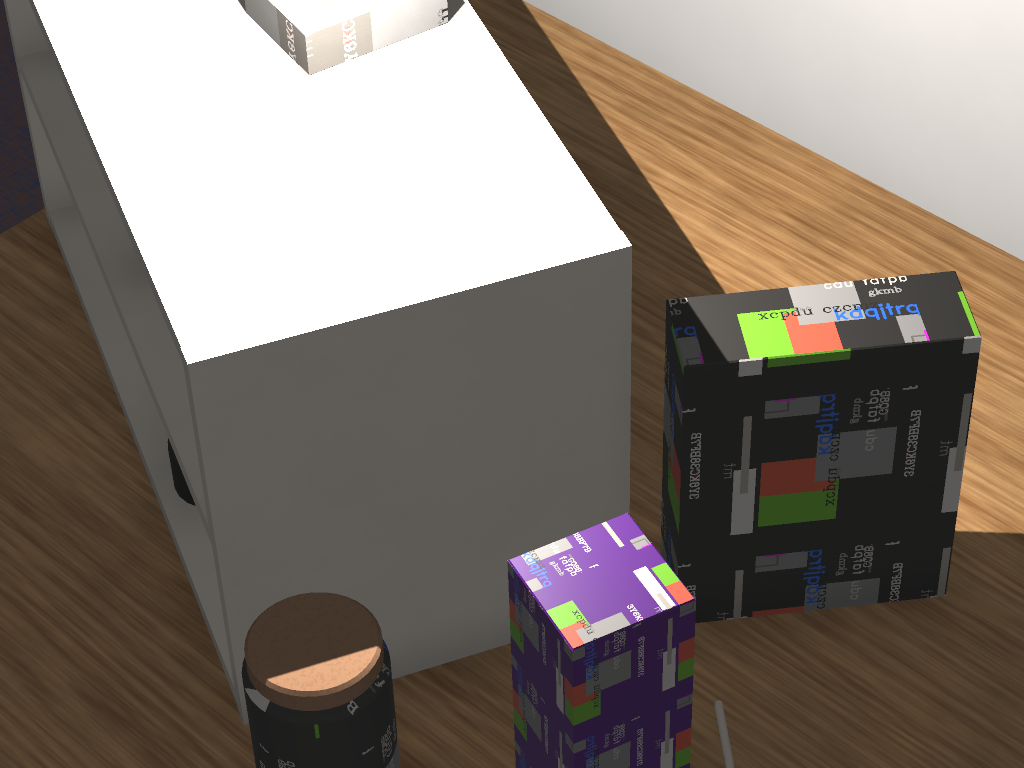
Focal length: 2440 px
Out of the point at [67, 161] and the point at [619, 416], which is closer in?
The point at [619, 416] is closer to the camera.

Out of the point at [567, 657] and the point at [85, 244], which is closer in?
The point at [567, 657] is closer to the camera.

Guess how far the box at [816, 443] is from the lens.
I'd estimate 1.35 m.

I'd like to know the distance between the box at [816, 443] and the point at [887, 537].
Just about 0.09 m.

What's the distance to the jar at [319, 686] from the camera position?
I'd estimate 1.23 m.

Need depth of the point at [830, 479] from the camera.
Roughly 1.38 m.

